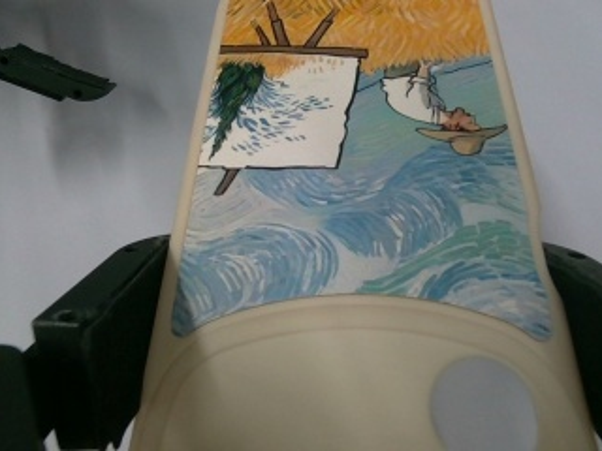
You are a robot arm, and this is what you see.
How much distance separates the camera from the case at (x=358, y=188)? 9.3 cm.
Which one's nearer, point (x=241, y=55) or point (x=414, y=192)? Point (x=414, y=192).
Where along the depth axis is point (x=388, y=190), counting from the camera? 9.2 cm.
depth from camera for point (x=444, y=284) 8.5 cm.
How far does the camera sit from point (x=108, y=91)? 17.5 cm.
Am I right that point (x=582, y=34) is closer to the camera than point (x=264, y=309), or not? No.
